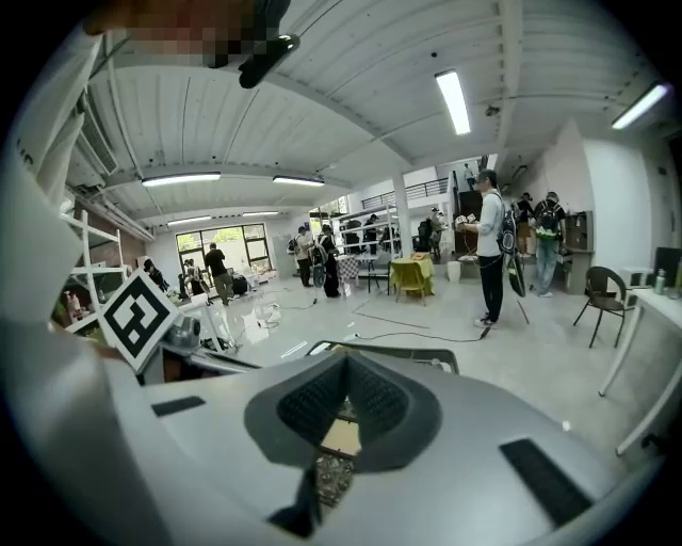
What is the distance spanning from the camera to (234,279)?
14.344ft

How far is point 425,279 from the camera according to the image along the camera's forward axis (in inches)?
96.06

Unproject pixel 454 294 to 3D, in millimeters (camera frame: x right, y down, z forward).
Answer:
(1820, 385, 2398)

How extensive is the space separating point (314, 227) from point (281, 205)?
1425mm

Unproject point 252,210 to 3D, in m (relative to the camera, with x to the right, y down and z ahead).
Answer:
(-2.894, -1.891, 4.388)

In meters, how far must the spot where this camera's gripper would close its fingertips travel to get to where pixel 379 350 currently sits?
0.619

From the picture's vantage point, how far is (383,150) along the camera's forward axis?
272.5 cm

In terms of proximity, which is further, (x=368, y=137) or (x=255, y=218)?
(x=255, y=218)

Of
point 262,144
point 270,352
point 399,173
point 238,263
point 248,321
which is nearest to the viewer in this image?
point 270,352

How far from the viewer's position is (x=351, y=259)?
3619mm

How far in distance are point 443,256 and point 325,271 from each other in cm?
379.9

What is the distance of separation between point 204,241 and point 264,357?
5.075 m

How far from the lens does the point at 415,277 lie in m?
2.406

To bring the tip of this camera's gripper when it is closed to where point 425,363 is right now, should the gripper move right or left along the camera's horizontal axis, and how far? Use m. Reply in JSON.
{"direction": "right", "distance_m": 0.304}

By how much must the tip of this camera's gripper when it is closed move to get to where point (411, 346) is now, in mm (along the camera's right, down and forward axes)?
(679, 703, 1388)

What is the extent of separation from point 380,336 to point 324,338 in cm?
68.3

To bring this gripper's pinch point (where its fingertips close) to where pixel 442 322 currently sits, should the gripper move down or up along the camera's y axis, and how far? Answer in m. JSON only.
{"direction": "down", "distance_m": 0.564}

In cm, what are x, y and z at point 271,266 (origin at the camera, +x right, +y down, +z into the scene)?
(-264.7, -20.7, 540.5)

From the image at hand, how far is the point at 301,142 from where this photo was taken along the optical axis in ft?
7.093

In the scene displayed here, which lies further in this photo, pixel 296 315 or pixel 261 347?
pixel 296 315

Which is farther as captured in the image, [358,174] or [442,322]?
[358,174]

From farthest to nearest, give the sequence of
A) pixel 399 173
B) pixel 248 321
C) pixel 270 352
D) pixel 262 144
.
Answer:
pixel 399 173 → pixel 248 321 → pixel 262 144 → pixel 270 352

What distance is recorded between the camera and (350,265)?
360.0 centimetres

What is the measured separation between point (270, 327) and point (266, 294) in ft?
7.259

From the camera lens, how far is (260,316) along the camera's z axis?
283.2 centimetres

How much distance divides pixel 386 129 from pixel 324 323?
3208 millimetres

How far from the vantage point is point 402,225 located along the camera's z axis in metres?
3.733
